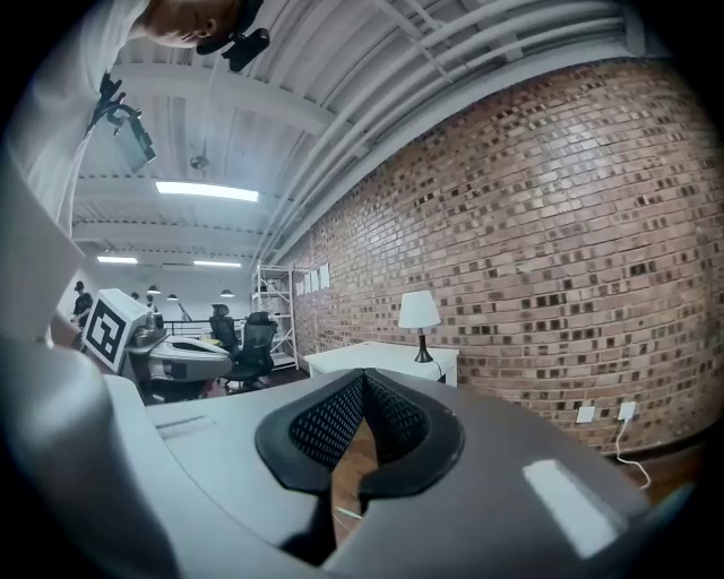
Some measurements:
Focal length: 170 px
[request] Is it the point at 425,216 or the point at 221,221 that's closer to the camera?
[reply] The point at 425,216
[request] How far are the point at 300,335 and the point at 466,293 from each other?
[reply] Roughly 8.8 ft
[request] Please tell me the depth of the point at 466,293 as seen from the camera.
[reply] Roughly 2.9 ft
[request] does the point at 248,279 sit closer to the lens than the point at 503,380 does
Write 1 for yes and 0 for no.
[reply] 0
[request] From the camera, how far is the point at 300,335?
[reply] Roughly 9.2 ft
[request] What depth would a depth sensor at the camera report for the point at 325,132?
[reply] Roughly 4.2 ft
